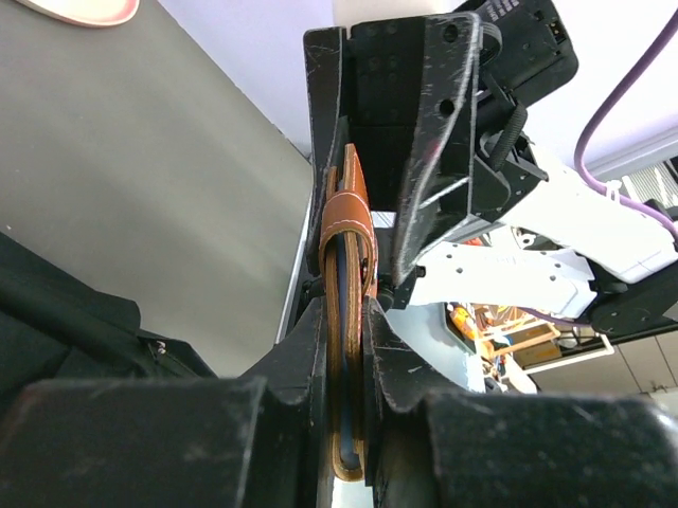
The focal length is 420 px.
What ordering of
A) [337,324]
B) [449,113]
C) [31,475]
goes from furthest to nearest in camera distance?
[449,113]
[337,324]
[31,475]

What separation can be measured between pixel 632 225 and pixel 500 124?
7.14 inches

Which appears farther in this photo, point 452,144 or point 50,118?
point 50,118

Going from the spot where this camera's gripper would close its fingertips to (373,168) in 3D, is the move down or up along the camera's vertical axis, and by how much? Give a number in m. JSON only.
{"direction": "up", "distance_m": 0.068}

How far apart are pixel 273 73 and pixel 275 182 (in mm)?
171

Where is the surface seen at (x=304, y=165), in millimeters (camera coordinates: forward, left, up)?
(648, 62, 139)

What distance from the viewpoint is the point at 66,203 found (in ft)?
1.06

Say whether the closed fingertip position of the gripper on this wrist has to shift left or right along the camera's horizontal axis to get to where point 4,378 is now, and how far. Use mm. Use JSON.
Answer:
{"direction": "left", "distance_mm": 155}

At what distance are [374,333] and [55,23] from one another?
0.45 m

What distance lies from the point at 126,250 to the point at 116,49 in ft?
0.74

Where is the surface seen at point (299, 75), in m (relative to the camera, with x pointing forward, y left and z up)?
(0.607, 0.067, 0.264)

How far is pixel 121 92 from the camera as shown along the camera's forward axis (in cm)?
40.7

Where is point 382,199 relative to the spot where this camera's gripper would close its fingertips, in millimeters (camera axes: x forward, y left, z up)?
(95, -22, 52)

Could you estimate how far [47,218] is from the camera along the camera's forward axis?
1.007 ft

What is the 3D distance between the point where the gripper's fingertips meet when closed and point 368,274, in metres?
0.02

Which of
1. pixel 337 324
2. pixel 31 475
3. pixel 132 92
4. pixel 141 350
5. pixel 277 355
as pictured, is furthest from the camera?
pixel 132 92

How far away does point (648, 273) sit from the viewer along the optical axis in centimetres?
39.3

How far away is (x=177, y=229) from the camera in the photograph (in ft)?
1.32

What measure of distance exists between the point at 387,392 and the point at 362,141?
0.18 metres

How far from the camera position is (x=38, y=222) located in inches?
11.86

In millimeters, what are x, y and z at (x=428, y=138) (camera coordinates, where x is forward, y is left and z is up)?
(185, -38, 52)

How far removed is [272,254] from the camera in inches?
19.94

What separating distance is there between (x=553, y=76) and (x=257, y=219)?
349mm

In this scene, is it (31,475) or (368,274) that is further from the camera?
(368,274)

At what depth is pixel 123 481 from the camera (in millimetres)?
30

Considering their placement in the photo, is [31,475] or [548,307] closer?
[31,475]

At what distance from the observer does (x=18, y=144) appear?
1.015ft
